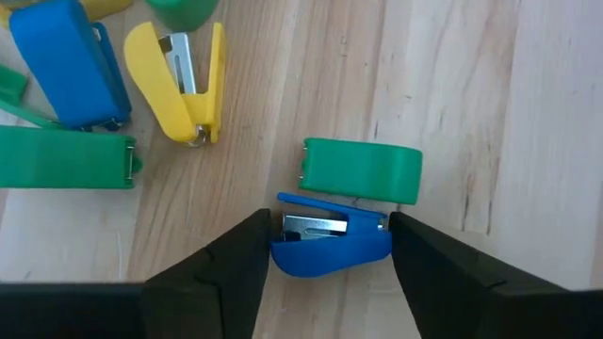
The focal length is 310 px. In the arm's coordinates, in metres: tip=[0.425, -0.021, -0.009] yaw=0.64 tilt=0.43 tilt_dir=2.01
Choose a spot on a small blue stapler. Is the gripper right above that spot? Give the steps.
Small blue stapler: at (332, 241)
Spot straight below the gripper: (332, 222)
Gap right in the picture ≈ -0.002 m
Gap up in the picture ≈ -0.005 m
Picture right, in the arm's axes = (cos(yaw), sin(yaw)) = (cos(0.64), sin(0.64)) = (0.802, 0.597)
Picture up, in the arm's axes = (-sin(yaw), cos(yaw)) = (-0.597, 0.802)
Move = gap right * picture right + gap up * picture up = -0.002 * (0.802, 0.597) + (-0.005) * (-0.597, 0.802) = (0.001, -0.005) m
New position = tip + move = (0.425, -0.021) + (0.001, -0.005) = (0.426, -0.026) m
Length of the move = sqrt(0.001^2 + (-0.005)^2) = 0.005 m
Lined up (within 0.02 m)? 0.005 < 0.02, so yes
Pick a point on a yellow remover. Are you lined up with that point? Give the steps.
Yellow remover: at (179, 80)
Spot straight below the gripper: (332, 222)
Gap right in the picture ≈ -0.051 m
Gap up in the picture ≈ 0.045 m
Picture right, in the arm's axes = (cos(yaw), sin(yaw)) = (cos(0.64), sin(0.64)) = (0.802, 0.597)
Picture up, in the arm's axes = (-sin(yaw), cos(yaw)) = (-0.597, 0.802)
Move = gap right * picture right + gap up * picture up = -0.051 * (0.802, 0.597) + 0.045 * (-0.597, 0.802) = (-0.068, 0.006) m
New position = tip + move = (0.425, -0.021) + (-0.068, 0.006) = (0.357, -0.015) m
Length of the move = sqrt((-0.068)^2 + 0.006^2) = 0.068 m
Lined up (within 0.02 m)? 0.068 >= 0.02, so no
